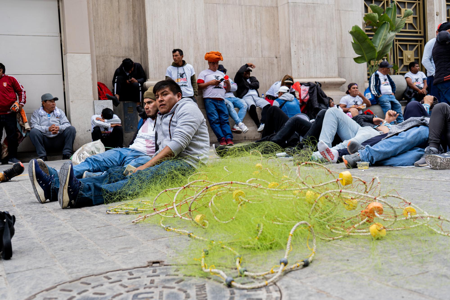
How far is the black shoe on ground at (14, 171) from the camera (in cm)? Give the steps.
Edges: (2, 181), (24, 168)
True size ≈ 38.3 cm
Apparent size = √((24 − 2)² + (181 − 168)²) = 26 px
Focal length ≈ 420 px
Depth = focal length × true size / apparent size = 420 × 38.3 / 26 = 618.7 cm
